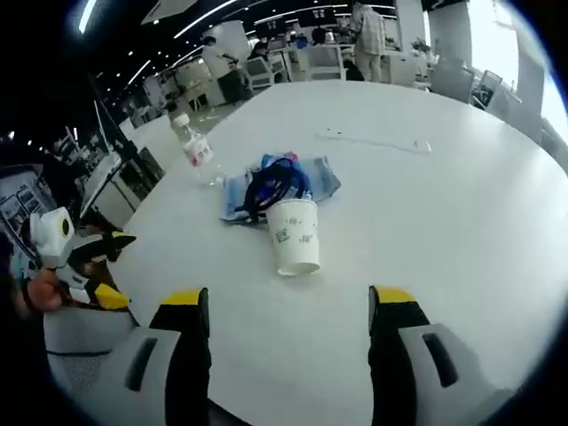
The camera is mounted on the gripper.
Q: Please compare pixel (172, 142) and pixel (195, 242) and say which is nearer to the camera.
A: Pixel (195, 242)
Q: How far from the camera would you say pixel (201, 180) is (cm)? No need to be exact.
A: 40 cm
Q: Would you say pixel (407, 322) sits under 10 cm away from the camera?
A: Yes
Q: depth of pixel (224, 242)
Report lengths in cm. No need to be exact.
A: 30 cm
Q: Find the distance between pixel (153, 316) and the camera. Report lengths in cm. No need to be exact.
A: 23 cm
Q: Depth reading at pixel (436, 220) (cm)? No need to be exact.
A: 23 cm
